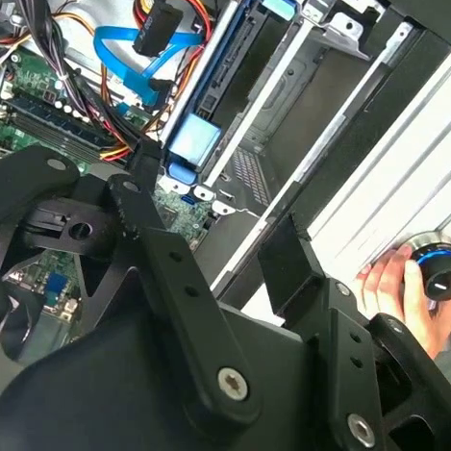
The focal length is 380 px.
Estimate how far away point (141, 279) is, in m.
0.084
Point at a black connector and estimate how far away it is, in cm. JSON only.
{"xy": [161, 25], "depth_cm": 17.0}
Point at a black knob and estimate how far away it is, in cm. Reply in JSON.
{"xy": [438, 256], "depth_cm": 40.9}
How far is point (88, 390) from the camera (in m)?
0.058
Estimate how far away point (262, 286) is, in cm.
26.1
